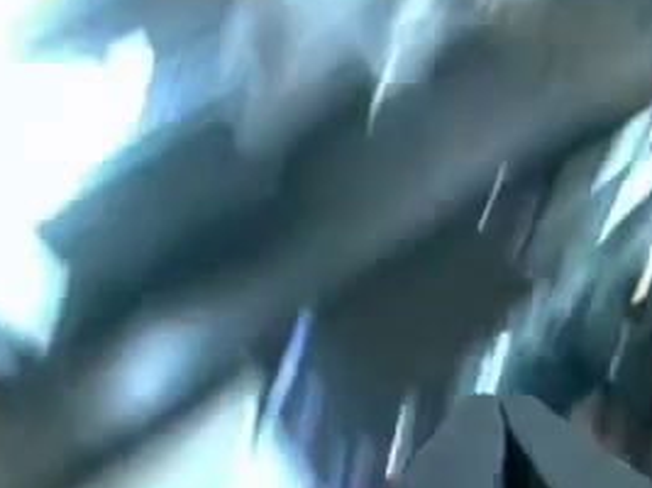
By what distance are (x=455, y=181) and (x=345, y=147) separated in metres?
0.364

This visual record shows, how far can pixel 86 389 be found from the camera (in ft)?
8.223

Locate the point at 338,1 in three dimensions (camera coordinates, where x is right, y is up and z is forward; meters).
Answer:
(0.047, 0.752, 2.521)

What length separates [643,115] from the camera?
8.453ft

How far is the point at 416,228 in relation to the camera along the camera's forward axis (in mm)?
2529

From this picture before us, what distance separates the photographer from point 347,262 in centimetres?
252.4

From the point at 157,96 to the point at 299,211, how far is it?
1.770 ft

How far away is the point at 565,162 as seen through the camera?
8.437 feet

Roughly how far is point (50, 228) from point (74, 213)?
83 millimetres

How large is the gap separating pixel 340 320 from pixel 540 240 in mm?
718

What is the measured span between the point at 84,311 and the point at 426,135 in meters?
1.186

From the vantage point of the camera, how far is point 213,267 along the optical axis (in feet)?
8.199

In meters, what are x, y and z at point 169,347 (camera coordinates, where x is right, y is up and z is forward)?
(-0.473, -0.324, 2.510)

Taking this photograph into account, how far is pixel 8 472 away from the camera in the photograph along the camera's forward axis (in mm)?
2487

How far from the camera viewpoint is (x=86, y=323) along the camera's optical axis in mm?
2518

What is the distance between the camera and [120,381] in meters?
2.504

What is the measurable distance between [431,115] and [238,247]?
735 millimetres

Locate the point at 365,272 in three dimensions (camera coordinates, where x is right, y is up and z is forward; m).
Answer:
(0.130, -0.091, 2.509)
